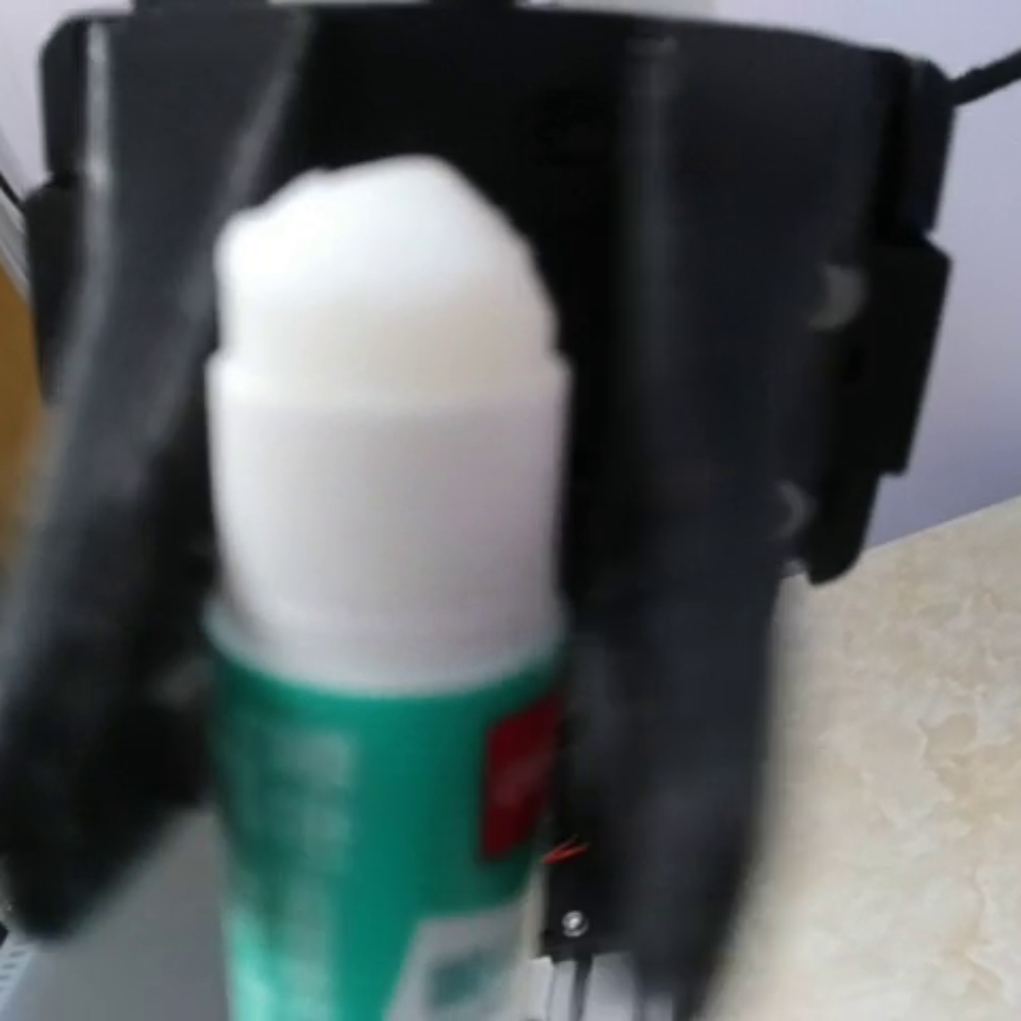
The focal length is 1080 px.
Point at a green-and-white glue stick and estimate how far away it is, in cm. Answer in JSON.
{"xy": [392, 377], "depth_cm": 4.5}
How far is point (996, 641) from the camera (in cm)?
50.2
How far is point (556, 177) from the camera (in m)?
0.10
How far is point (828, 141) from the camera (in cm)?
7.4
